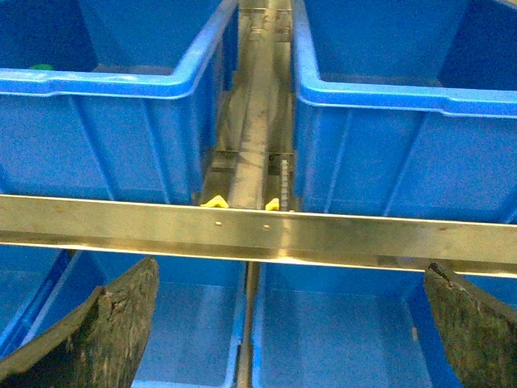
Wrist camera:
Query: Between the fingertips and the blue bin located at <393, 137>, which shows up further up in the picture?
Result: the blue bin located at <393, 137>
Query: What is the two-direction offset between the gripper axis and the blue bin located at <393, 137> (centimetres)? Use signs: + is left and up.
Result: (-11.4, -2.7)
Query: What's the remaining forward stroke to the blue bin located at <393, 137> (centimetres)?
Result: 20.2
